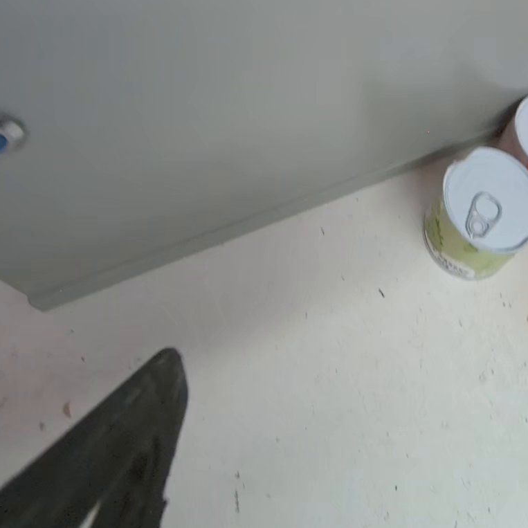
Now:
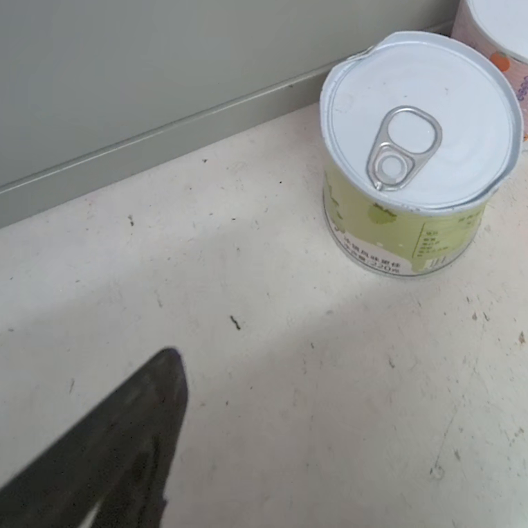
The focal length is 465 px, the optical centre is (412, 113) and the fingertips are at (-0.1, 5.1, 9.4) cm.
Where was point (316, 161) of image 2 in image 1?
[418, 208]
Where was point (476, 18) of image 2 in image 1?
[519, 140]
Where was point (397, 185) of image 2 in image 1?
[479, 235]
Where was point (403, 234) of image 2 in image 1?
[477, 259]
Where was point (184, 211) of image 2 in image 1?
[349, 228]
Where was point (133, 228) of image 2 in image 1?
[324, 235]
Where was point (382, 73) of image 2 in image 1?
[472, 172]
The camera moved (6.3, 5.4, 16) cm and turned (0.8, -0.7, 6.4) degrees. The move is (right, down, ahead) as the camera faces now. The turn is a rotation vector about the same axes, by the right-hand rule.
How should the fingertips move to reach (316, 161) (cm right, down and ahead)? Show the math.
Match in image 1: (418, 208)
Lens distortion: small
Corrected for the turn = (418, 208) rotated by (-0.8, 0.7, -6.4) degrees = (435, 213)
Parallax in x = 435 − 316 = 119 px
Pixels from centre = 435 − 412 = 23 px
Depth = (focal length × move right − pixels from centre × move ahead) / parallax = (465 × 6.3 − 23 × 16) / 119 = (2929.5 − 368) / 119 = 2561.5 / 119 = 21.5 cm
Right of the camera = (x − centre x) × depth / focal length = (316 − 412) × 21.5 / 465 = -4.4 cm
Down from the camera = (y − centre y) × depth / focal length = (161 − 113) × 21.5 / 465 = 2.2 cm
Offset = (right, down, depth) − fingertips = (-4.4, 2.2, 21.5) − (-0.1, 5.1, 9.4) = (-4.3, -2.9, 12.1) cm
Between the fingers? no
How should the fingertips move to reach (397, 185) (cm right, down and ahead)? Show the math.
Match in image 1: (479, 235)
Lens distortion: small
Corrected for the turn = (479, 235) rotated by (-0.8, 0.7, -6.4) degrees = (499, 234)
Parallax in x = 499 − 397 = 102 px
Pixels from centre = 499 − 412 = 87 px
Depth = (focal length × move right − pixels from centre × move ahead) / parallax = (465 × 6.3 − 87 × 16) / 102 = (2929.5 − 1392) / 102 = 1537.5 / 102 = 15.1 cm
Right of the camera = (x − centre x) × depth / focal length = (397 − 412) × 15.1 / 465 = -0.5 cm
Down from the camera = (y − centre y) × depth / focal length = (185 − 113) × 15.1 / 465 = 2.3 cm
Offset = (right, down, depth) − fingertips = (-0.5, 2.3, 15.1) − (-0.1, 5.1, 9.4) = (-0.4, -2.8, 5.7) cm
Between the fingers? no
